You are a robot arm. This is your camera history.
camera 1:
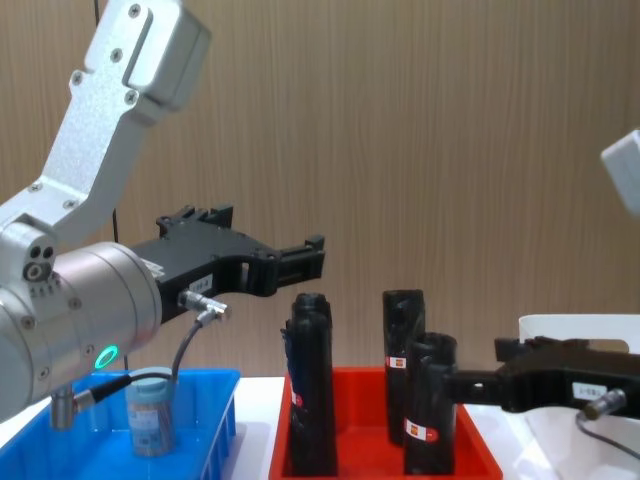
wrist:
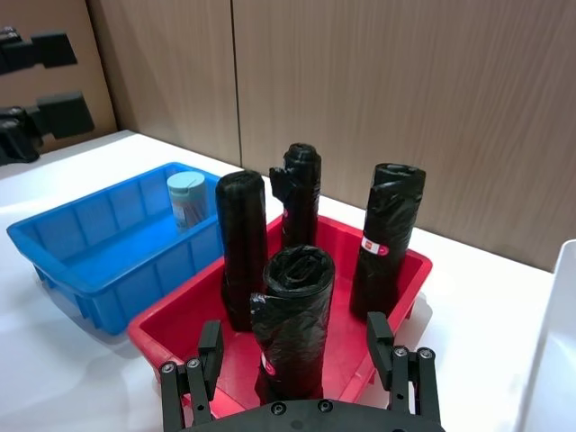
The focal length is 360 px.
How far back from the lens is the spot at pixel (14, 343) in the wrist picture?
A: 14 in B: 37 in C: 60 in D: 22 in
A

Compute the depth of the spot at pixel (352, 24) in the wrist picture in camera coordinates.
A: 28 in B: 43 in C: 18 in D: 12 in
C

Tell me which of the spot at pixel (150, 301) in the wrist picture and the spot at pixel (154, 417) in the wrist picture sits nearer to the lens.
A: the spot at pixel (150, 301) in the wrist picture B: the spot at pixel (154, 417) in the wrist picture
B

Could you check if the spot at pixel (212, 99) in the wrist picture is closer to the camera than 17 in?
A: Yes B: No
B

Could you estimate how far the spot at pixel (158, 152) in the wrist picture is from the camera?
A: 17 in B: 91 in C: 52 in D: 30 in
D

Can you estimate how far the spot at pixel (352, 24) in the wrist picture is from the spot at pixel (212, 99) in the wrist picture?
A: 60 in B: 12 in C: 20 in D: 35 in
B

